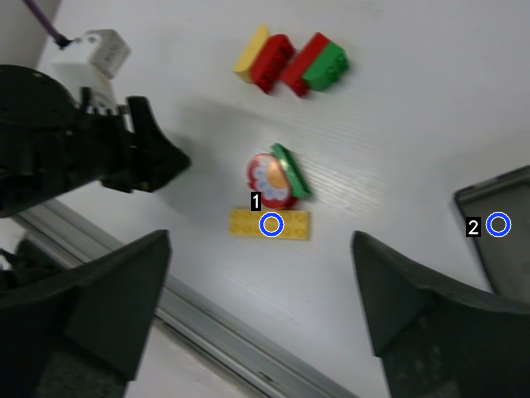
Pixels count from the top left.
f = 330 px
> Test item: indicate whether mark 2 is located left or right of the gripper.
right
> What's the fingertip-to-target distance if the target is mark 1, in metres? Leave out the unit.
0.220
